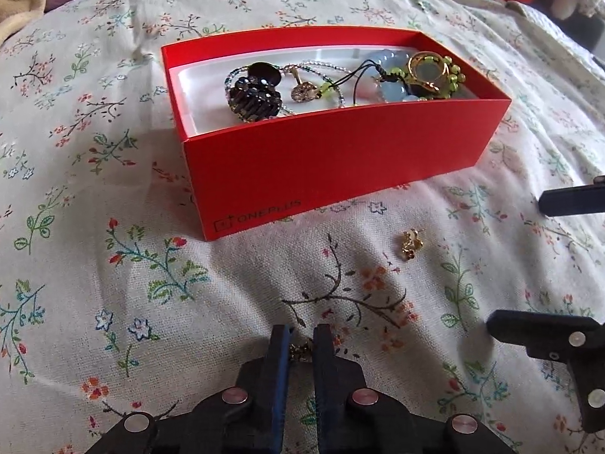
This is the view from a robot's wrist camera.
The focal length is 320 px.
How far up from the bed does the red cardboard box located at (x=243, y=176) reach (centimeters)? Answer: 5.0 centimeters.
